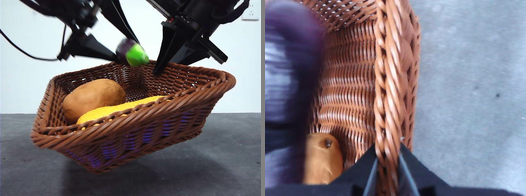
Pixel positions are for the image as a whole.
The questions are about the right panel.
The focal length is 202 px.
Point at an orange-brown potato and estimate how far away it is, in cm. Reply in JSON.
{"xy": [323, 157], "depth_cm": 19.5}
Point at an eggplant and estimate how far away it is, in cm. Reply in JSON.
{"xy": [284, 67], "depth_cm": 19.6}
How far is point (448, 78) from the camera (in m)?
0.259
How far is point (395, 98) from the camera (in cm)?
11.0
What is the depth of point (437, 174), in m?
0.248
